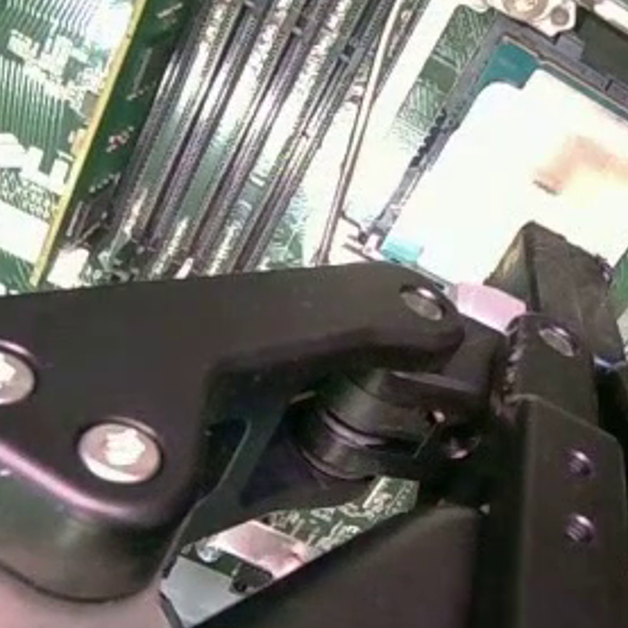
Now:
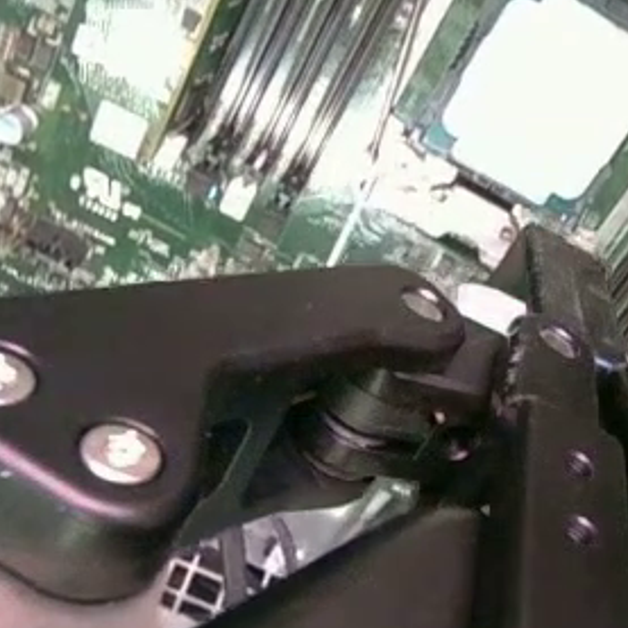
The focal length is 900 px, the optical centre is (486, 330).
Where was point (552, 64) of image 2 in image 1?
[537, 162]
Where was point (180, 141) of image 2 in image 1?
[80, 254]
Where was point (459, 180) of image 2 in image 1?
hidden
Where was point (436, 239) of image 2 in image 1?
hidden
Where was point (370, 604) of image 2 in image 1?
on the gripper
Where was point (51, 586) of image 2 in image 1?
on the gripper
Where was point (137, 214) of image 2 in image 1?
hidden
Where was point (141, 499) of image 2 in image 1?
on the gripper
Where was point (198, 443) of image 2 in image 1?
on the gripper
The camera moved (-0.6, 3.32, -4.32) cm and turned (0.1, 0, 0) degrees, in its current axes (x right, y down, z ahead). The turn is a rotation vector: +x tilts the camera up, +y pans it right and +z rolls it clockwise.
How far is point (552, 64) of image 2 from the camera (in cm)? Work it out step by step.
Same point in image 1: (537, 162)
Lens distortion: small
Without the rotation = (537, 162) rotated by (-0.1, 0, 0) degrees = (537, 164)
Disparity in y = 164 − 64 = 100 px
Pixels from centre = 164 − 330 = -166 px
Depth = (focal length × move down − pixels from centre × move ahead) ÷ disparity = (900 × 3.32 − (-166) × (-4.32)) ÷ 100 = (2988 − 717.12) ÷ 100 = 2270.88 ÷ 100 = 22.7 cm
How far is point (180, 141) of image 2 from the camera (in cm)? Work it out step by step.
Same point in image 1: (80, 254)
Lens distortion: small
Without the rotation = (80, 254) rotated by (-0.1, 0, 0) degrees = (80, 256)
Disparity in y = 256 − 141 = 115 px
Pixels from centre = 256 − 330 = -74 px
Depth = (focal length × move down − pixels from centre × move ahead) ÷ disparity = (900 × 3.32 − (-74) × (-4.32)) ÷ 115 = (2988 − 319.68) ÷ 115 = 2668.32 ÷ 115 = 23.2 cm
